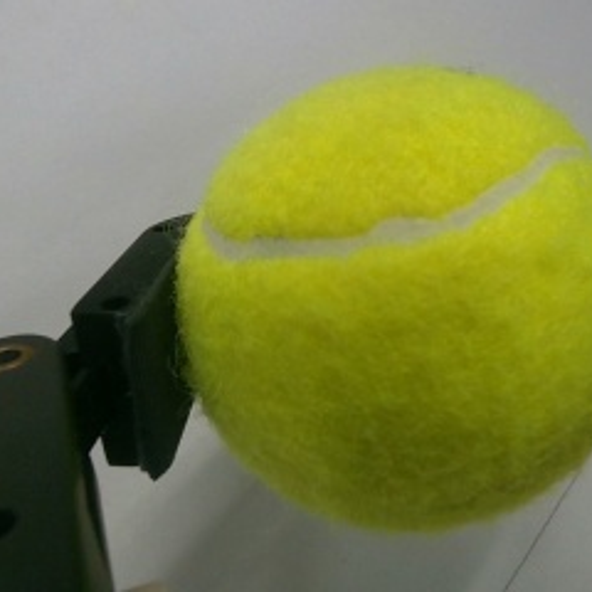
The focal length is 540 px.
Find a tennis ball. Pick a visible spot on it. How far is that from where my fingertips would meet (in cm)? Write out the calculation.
Where the fingertips would meet: pixel (381, 272), depth ≈ 10.8 cm
Tennis ball: pixel (413, 289), depth ≈ 6.3 cm
Forward = object depth - fingertip depth = 6.3 - 10.8 = -4.5 cm
Right of the fingertips ≈ 0.2 cm
Down from the fingertips ≈ 0.4 cm
Distance = sqrt(forward^2 + right^2 + down^2) = sqrt((-4.5)^2 + 0.2^2 + 0.4^2) = 4.5 cm
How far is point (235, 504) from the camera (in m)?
0.134
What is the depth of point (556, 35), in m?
0.229
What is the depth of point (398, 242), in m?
0.064
